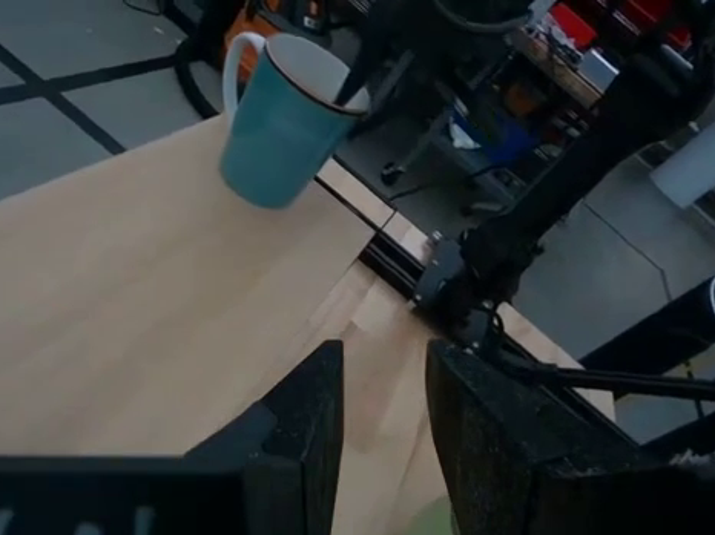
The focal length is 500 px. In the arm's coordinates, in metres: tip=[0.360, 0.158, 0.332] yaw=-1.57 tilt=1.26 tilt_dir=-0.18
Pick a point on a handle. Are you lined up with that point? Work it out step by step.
Handle: pixel (253, 39)
Spot straight below the gripper: below the picture
Error right in the picture ~ -0.062 m
Error up in the picture ~ 0.322 m
Picture right, in the arm's axes = (cos(yaw), sin(yaw)) = (cos(-1.57), sin(-1.57)) = (0.001, -1.000)
Picture up, in the arm's axes = (-sin(yaw), cos(yaw)) = (1.000, 0.001)
Move = error right * picture right + error up * picture up = -0.062 * (0.001, -1.000) + 0.322 * (1.000, 0.001) = (0.322, 0.062) m
Target = tip + move = (0.360, 0.158) + (0.322, 0.062) = (0.682, 0.220) m
Length of the move = sqrt(0.322**2 + 0.062**2) = 0.328 m
Lined up (within 0.02 m)? 0.328 >= 0.02, so no
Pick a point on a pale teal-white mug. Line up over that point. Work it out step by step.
Pale teal-white mug: pixel (290, 128)
Spot straight below the gripper: below the picture
Error right in the picture ~ -0.011 m
Error up in the picture ~ 0.300 m
Picture right, in the arm's axes = (cos(yaw), sin(yaw)) = (cos(-1.57), sin(-1.57)) = (0.001, -1.000)
Picture up, in the arm's axes = (-sin(yaw), cos(yaw)) = (1.000, 0.001)
Move = error right * picture right + error up * picture up = -0.011 * (0.001, -1.000) + 0.300 * (1.000, 0.001) = (0.300, 0.011) m
Target = tip + move = (0.360, 0.158) + (0.300, 0.011) = (0.660, 0.169) m
Length of the move = sqrt(0.300**2 + 0.011**2) = 0.300 m
Lined up to begin with (within 0.02 m)? 0.300 >= 0.02, so no
